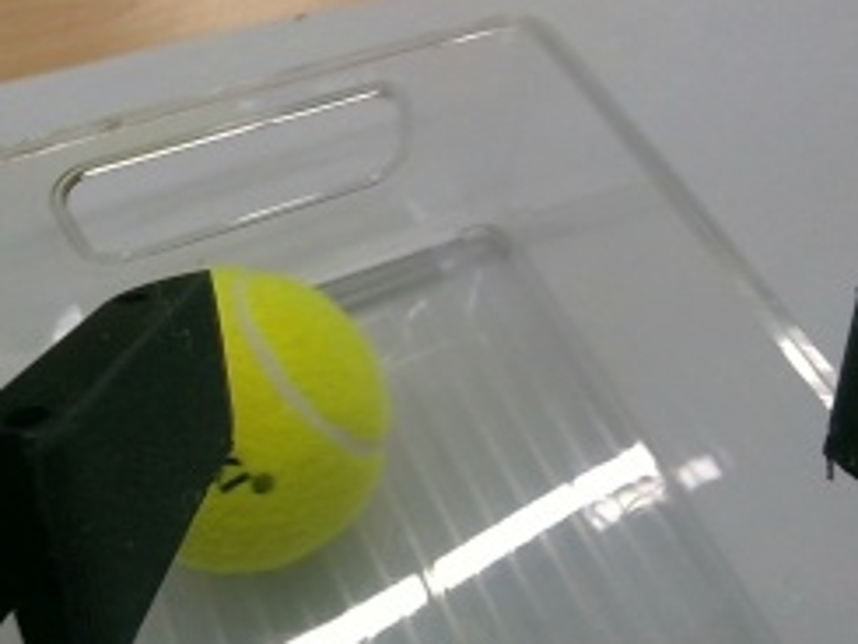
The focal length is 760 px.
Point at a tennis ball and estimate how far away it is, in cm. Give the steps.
Location: (274, 421)
Edge pixels: (279, 564), (307, 286)
Span in the image = √((307 - 279)² + (564 - 286)²) = 279 px
True span ≈ 5.8 cm
Depth = focal length × true span / span in the image = 760 × 5.8 / 279 = 15.8 cm
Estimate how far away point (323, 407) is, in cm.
15.0
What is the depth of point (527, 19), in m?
0.309
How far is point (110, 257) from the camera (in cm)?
23.4
